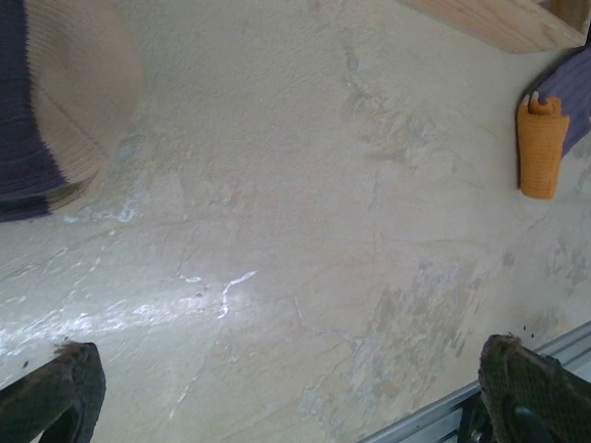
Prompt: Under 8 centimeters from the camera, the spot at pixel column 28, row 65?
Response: no

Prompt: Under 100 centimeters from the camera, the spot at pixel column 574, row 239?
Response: yes

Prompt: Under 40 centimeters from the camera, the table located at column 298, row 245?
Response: yes

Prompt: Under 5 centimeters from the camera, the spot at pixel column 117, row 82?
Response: no

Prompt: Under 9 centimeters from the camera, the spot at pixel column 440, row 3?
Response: no

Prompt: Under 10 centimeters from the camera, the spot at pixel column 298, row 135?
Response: no

